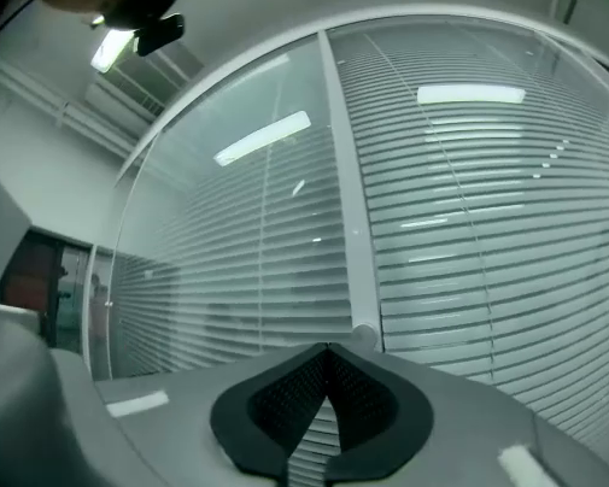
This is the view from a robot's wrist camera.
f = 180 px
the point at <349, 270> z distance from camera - 22.2 cm
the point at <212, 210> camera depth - 43.2 cm
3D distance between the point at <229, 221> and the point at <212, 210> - 8.0 cm
